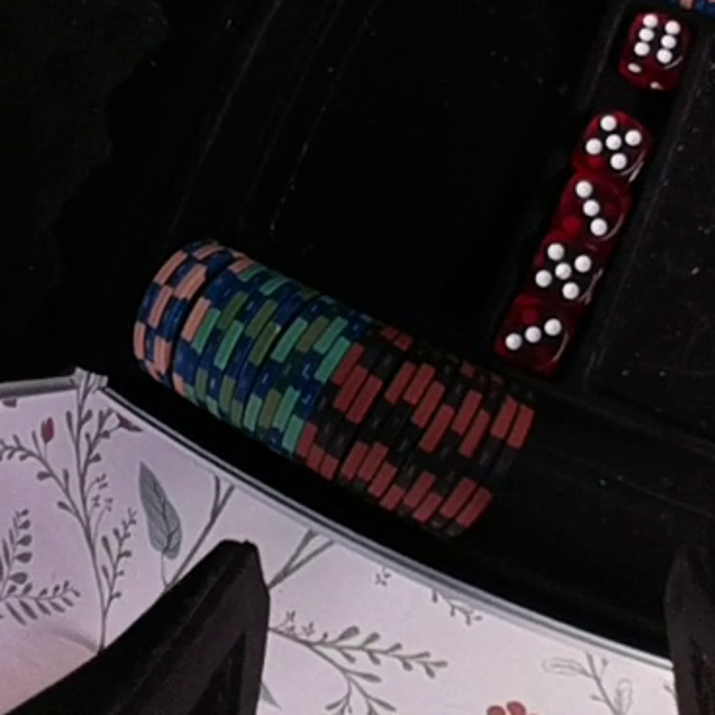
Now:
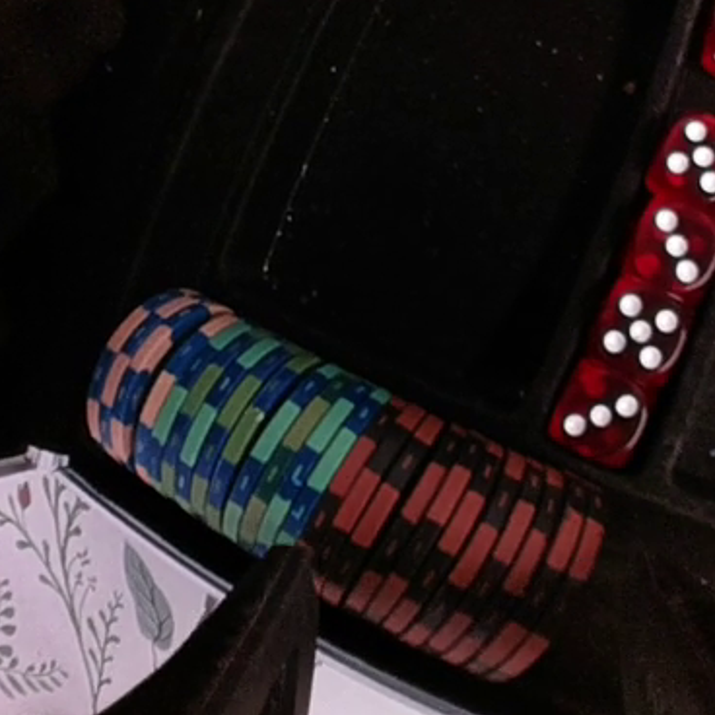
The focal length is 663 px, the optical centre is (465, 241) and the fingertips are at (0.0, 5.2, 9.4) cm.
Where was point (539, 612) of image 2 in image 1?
[485, 470]
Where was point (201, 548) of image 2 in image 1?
[219, 445]
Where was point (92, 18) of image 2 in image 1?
[142, 23]
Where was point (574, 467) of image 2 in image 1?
[512, 374]
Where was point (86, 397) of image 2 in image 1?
[134, 321]
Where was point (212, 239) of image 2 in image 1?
[233, 202]
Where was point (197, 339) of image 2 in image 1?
[226, 274]
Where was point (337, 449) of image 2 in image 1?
[336, 352]
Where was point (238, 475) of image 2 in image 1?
[259, 372]
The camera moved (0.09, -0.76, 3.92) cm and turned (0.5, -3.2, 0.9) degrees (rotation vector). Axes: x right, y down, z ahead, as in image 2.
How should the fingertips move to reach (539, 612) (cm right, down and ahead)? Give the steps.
Match in image 1: (485, 470)
Lens distortion: too large to triangulate
Depth: about 8.8 cm
Right of the camera: about 1.1 cm
Down from the camera: about 5.5 cm
Offset = (right, down, depth) - fingertips = (1.1, 5.5, 8.8) - (0.0, 5.2, 9.4) = (1.1, 0.3, -0.6) cm
Would the fingertips close on that exact spot? yes
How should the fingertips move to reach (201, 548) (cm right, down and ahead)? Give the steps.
Match in image 1: (219, 445)
Lens distortion: too large to triangulate
Depth: about 11.2 cm
Right of the camera: about -5.1 cm
Down from the camera: about 5.9 cm
Offset = (right, down, depth) - fingertips = (-5.1, 5.9, 11.2) - (0.0, 5.2, 9.4) = (-5.1, 0.7, 1.8) cm
Would the fingertips close on that exact spot? no
